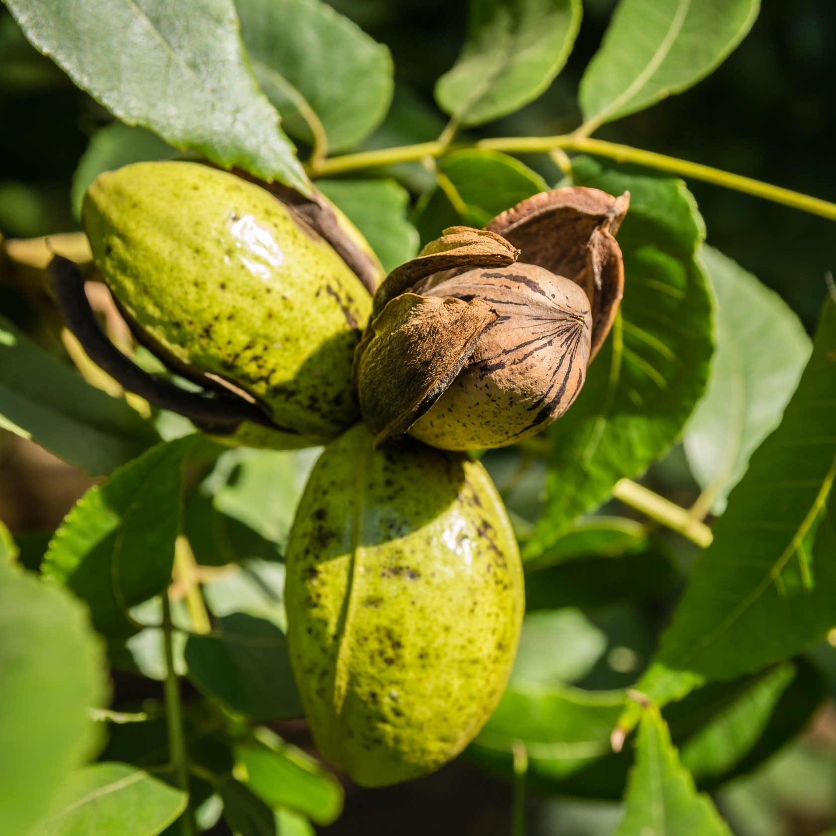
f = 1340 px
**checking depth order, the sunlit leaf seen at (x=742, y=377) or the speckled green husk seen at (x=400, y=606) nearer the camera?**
That's the speckled green husk.

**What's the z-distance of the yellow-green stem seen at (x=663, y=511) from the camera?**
I'd say 0.239 m.

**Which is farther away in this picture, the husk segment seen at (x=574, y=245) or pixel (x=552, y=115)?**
Pixel (x=552, y=115), by depth.

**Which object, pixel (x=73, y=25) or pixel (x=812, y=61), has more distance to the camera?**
It would be pixel (x=812, y=61).

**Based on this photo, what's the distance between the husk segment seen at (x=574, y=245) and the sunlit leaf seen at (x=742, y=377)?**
Best guess: 0.087 m.

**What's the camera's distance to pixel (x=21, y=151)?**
I'd estimate 0.301 m.

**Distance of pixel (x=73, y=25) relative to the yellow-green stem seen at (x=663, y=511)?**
My estimate is 0.129 m.

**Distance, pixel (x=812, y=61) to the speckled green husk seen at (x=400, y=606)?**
It's about 0.213 m.

